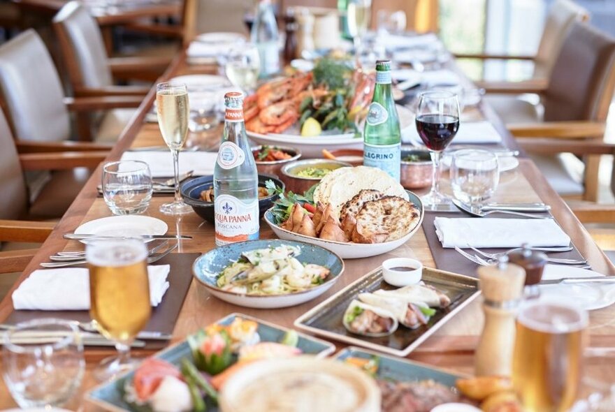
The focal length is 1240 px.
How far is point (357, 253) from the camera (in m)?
2.276
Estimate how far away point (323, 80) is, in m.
3.214
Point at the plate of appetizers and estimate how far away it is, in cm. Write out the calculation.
Pixel: (391, 311)
Endpoints: (295, 326), (477, 294)
Apparent span = √((477 − 295)² + (326 − 294)²) = 185 px
Real span ≈ 30.1 cm
Depth = focal length × real span ÷ apparent span = 1240 × 30.1 ÷ 185 = 201.8 cm
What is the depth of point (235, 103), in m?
2.237
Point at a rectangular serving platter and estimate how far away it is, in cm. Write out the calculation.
Pixel: (403, 334)
Endpoints: (297, 327), (477, 295)
Apparent span = √((477 − 297)² + (327 − 295)²) = 183 px
Real span ≈ 30.0 cm
Depth = focal length × real span ÷ apparent span = 1240 × 30.0 ÷ 183 = 203.3 cm
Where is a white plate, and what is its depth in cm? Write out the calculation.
Pixel: (325, 140)
Endpoints: (255, 142), (414, 126)
Apparent span = √((414 − 255)² + (142 − 126)²) = 160 px
Real span ≈ 39.0 cm
Depth = focal length × real span ÷ apparent span = 1240 × 39.0 ÷ 160 = 302.2 cm
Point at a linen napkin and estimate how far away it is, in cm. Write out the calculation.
Pixel: (74, 288)
Endpoints: (12, 294), (168, 281)
Apparent span = √((168 − 12)² + (294 − 281)²) = 157 px
Real span ≈ 26.5 cm
Depth = focal length × real span ÷ apparent span = 1240 × 26.5 ÷ 157 = 209.3 cm
